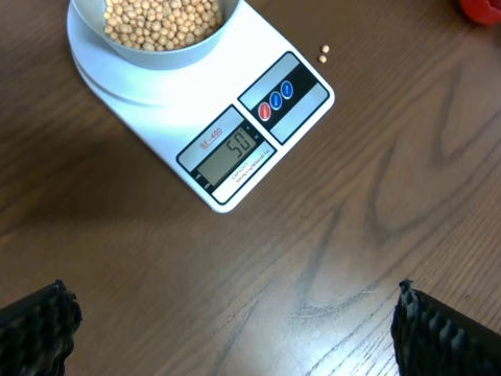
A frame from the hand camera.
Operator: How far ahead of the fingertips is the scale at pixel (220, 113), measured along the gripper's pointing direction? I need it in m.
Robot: 0.209
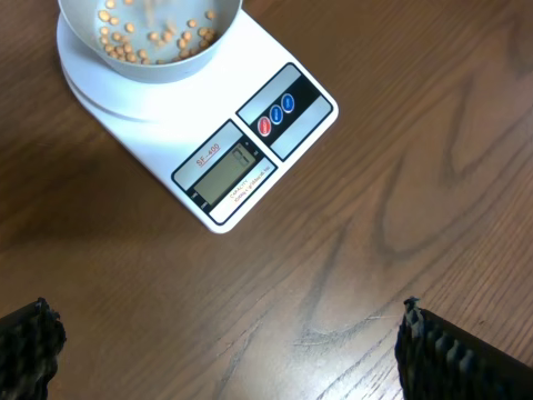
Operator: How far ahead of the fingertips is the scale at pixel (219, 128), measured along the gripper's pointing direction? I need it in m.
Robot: 0.209
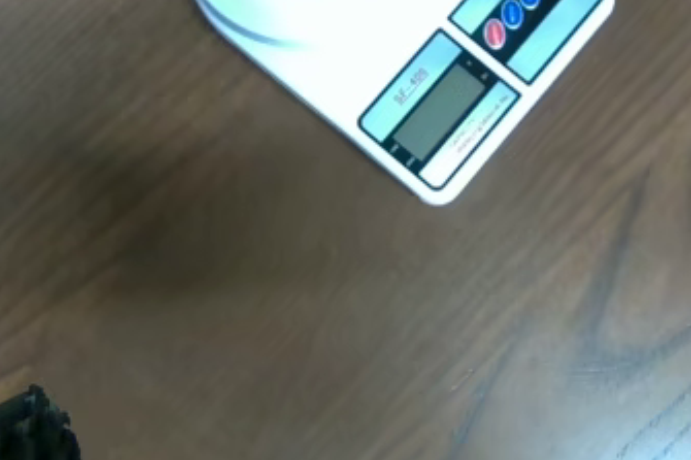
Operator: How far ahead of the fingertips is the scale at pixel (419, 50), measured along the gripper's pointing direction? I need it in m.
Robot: 0.273
